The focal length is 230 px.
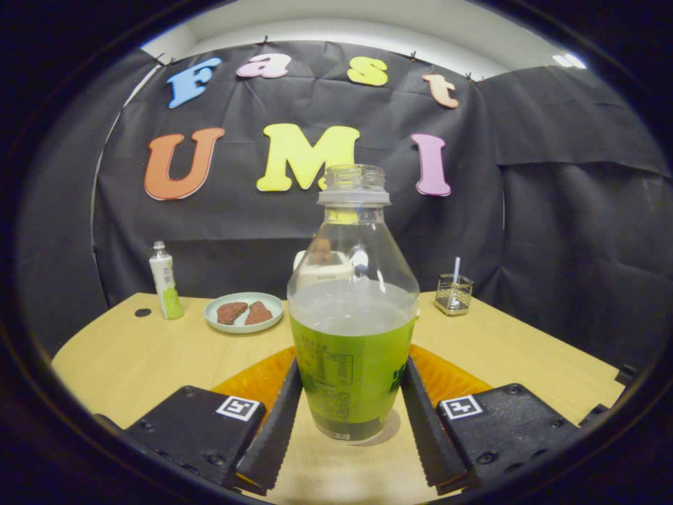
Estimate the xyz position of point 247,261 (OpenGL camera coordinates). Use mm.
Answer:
(-284, -33, -684)

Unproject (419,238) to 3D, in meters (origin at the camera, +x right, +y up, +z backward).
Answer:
(0.299, 0.061, -0.778)

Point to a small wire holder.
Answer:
[453, 294]

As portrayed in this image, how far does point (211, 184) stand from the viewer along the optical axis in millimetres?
634

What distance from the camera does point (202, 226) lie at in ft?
2.106

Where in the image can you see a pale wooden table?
(123, 358)

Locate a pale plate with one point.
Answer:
[242,324]

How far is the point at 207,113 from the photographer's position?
1.919ft

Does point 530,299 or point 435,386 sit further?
point 530,299

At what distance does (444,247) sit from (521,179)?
1.820ft

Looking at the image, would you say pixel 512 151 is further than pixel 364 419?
Yes

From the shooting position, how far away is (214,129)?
23.85 inches

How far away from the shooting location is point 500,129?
71.9cm

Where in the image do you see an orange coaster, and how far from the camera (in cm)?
(453, 379), 8.2 cm

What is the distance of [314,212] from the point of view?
0.713m

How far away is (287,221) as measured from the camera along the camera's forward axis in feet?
2.295

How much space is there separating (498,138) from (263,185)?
1.113 meters

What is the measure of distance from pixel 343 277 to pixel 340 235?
0.021m

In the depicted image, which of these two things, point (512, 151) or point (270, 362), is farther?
point (512, 151)

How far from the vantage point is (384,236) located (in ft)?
0.337

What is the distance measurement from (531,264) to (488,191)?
420mm
